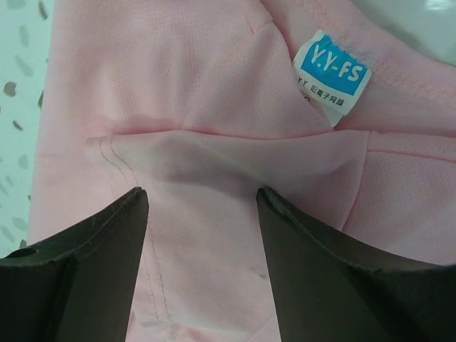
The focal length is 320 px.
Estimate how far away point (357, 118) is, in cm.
11.8
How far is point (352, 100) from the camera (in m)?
0.113
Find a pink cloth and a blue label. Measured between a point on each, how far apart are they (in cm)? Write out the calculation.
Pink cloth: pixel (174, 60), depth ≈ 13.3 cm
Blue label: pixel (333, 74), depth ≈ 11.2 cm
Gap across the image ≈ 5.9 cm
Depth gap = 13.3 - 11.2 = 2.1 cm
Straight-line distance = √(gap across the image² + depth gap²) = √(5.9² + 2.1²) = 6.3 cm
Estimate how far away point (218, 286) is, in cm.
16.8
